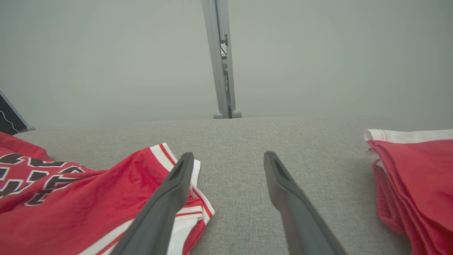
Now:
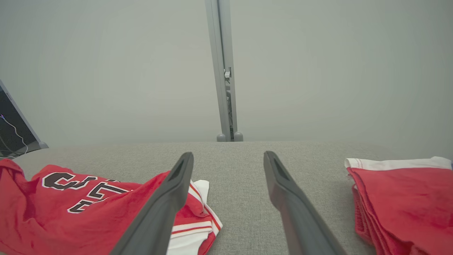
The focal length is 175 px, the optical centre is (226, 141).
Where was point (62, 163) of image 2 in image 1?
[40, 144]
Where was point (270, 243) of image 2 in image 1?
[273, 233]
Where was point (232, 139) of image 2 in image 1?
[230, 117]
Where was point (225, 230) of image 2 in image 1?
[218, 218]
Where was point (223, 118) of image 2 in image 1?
[220, 94]
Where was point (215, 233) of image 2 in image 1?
[205, 222]
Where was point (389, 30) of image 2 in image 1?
out of view
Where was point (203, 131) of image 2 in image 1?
[199, 110]
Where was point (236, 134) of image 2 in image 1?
[234, 112]
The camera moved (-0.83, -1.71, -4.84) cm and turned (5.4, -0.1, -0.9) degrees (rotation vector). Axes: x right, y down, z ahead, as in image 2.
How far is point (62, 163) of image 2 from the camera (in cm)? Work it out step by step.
Match in image 1: (40, 144)
Lens distortion: too large to triangulate
Depth ≈ 42.2 cm
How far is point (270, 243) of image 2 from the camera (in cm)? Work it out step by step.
Match in image 1: (273, 233)
Lens distortion: small
With the camera's turn undone = (273, 233) rotated by (-5.4, 0.1, 0.9) degrees = (274, 256)
Parallax in y = 256 - 243 = 13 px
Pixels from centre = 256 - 141 = 115 px
Depth = (focal length * move down - pixels from centre * move ahead) / parallax = (175 * (-1.71) - 115 * (-4.84)) / 13 = (-299.25 - (-556.6)) / 13 = 257.35 / 13 = 19.8 cm
